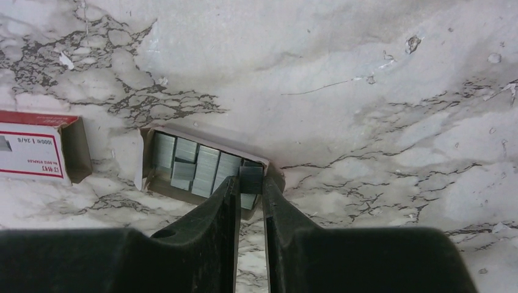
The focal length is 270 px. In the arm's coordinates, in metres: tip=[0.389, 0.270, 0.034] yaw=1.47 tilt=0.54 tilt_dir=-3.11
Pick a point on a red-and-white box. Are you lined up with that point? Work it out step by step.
Red-and-white box: pixel (36, 150)
Where the gripper would land: (251, 179)
Offset right in the image: about -0.122 m
Offset up in the image: about 0.018 m
Image right, in the arm's axes = (cos(yaw), sin(yaw)) = (cos(1.47), sin(1.47)) = (0.101, 0.995)
Image up, in the arm's axes = (-sin(yaw), cos(yaw)) = (-0.995, 0.101)
Move = offset right * image right + offset up * image up = -0.122 * (0.101, 0.995) + 0.018 * (-0.995, 0.101) = (-0.030, -0.120) m
Goal = tip + move = (0.389, 0.270) + (-0.030, -0.120) = (0.359, 0.150) m
Length of the move = sqrt((-0.030)^2 + (-0.120)^2) = 0.124 m
Lined up (within 0.02 m)? 0.124 >= 0.02, so no
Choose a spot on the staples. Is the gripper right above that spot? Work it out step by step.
Staples: pixel (204, 164)
Where the gripper would land: (251, 179)
Offset right in the image: about -0.029 m
Offset up in the image: about 0.005 m
Image right, in the arm's axes = (cos(yaw), sin(yaw)) = (cos(1.47), sin(1.47)) = (0.101, 0.995)
Image up, in the arm's axes = (-sin(yaw), cos(yaw)) = (-0.995, 0.101)
Move = offset right * image right + offset up * image up = -0.029 * (0.101, 0.995) + 0.005 * (-0.995, 0.101) = (-0.008, -0.028) m
Goal = tip + move = (0.389, 0.270) + (-0.008, -0.028) = (0.381, 0.242) m
Length of the move = sqrt((-0.008)^2 + (-0.028)^2) = 0.029 m
Lined up (within 0.02 m)? 0.029 >= 0.02, so no
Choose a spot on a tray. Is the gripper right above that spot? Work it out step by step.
Tray: pixel (146, 162)
Where the gripper would land: (251, 179)
Offset right in the image: about -0.064 m
Offset up in the image: about 0.008 m
Image right, in the arm's axes = (cos(yaw), sin(yaw)) = (cos(1.47), sin(1.47)) = (0.101, 0.995)
Image up, in the arm's axes = (-sin(yaw), cos(yaw)) = (-0.995, 0.101)
Move = offset right * image right + offset up * image up = -0.064 * (0.101, 0.995) + 0.008 * (-0.995, 0.101) = (-0.014, -0.063) m
Goal = tip + move = (0.389, 0.270) + (-0.014, -0.063) = (0.375, 0.207) m
Length of the move = sqrt((-0.014)^2 + (-0.063)^2) = 0.065 m
Lined up (within 0.02 m)? 0.065 >= 0.02, so no
